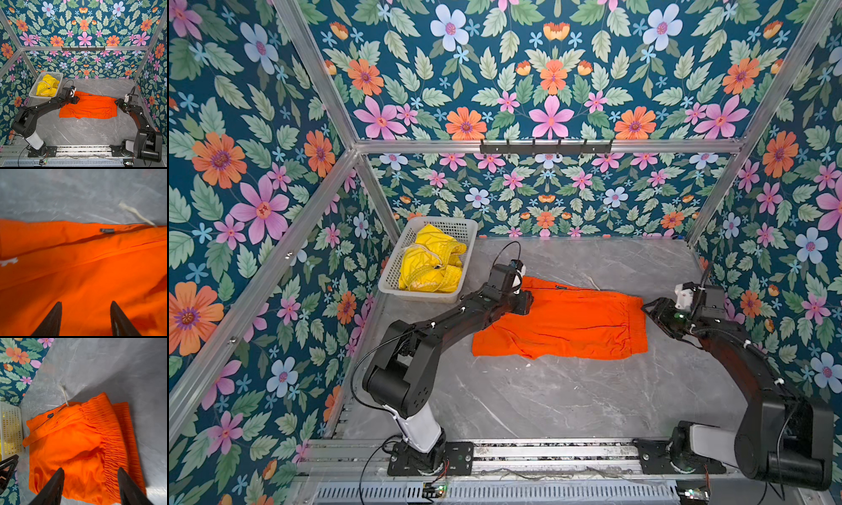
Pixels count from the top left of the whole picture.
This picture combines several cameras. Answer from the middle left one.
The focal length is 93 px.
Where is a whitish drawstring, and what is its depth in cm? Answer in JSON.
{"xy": [136, 212], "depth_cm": 28.4}
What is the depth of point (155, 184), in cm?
34.9
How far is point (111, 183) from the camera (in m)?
0.291
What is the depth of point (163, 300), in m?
0.209
